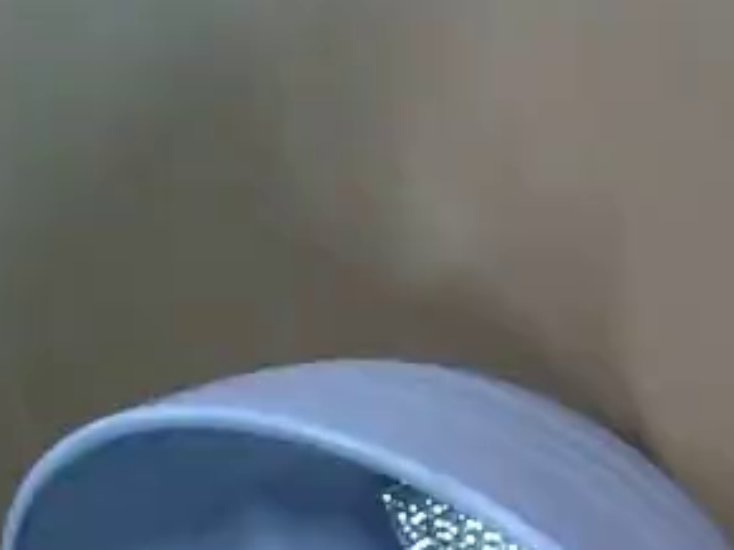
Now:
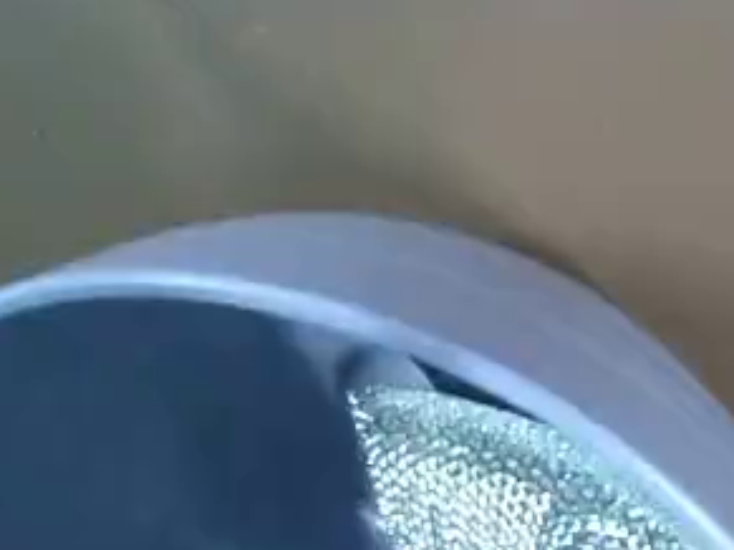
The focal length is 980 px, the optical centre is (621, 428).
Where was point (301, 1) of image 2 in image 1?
[453, 98]
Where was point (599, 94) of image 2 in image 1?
[683, 259]
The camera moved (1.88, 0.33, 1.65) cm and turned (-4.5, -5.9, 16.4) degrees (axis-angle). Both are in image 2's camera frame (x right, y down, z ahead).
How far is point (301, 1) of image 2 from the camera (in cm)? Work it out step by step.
In image 1: (453, 98)
Lens distortion: small
Without the rotation = (453, 98) rotated by (4.5, 5.9, -16.4) degrees = (453, 65)
Parallax in x = 453 - 301 = 152 px
Pixels from centre = 453 - 621 = -168 px
Depth = (focal length * move right - pixels from centre * move ahead) / parallax = (980 * 1.88 - (-168) * 1.65) / 152 = (1842.4 - (-277.2)) / 152 = 2119.6 / 152 = 13.9 cm
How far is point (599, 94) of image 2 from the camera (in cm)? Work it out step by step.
In image 1: (683, 259)
Lens distortion: small
Without the rotation = (683, 259) rotated by (4.5, 5.9, -16.4) degrees = (723, 152)
Parallax in x = 723 - 599 = 124 px
Pixels from centre = 723 - 621 = 102 px
Depth = (focal length * move right - pixels from centre * move ahead) / parallax = (980 * 1.88 - 102 * 1.65) / 124 = (1842.4 - 168.3) / 124 = 1674.1 / 124 = 13.5 cm
